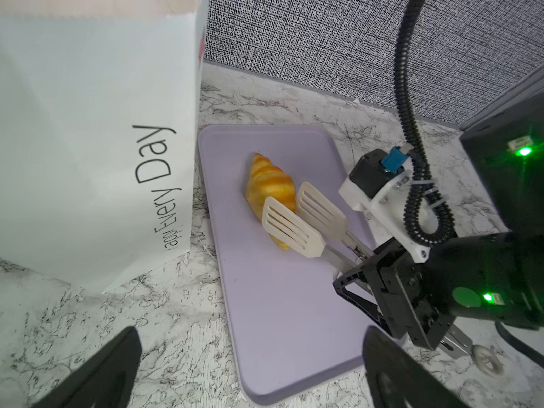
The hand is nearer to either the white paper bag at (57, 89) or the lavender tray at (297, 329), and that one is the white paper bag.
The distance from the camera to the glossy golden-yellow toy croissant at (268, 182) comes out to twelve inches.
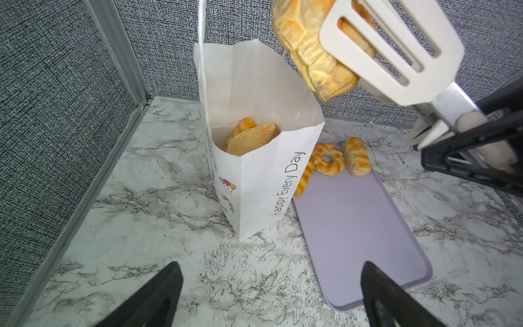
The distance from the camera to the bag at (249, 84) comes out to fourteen inches.
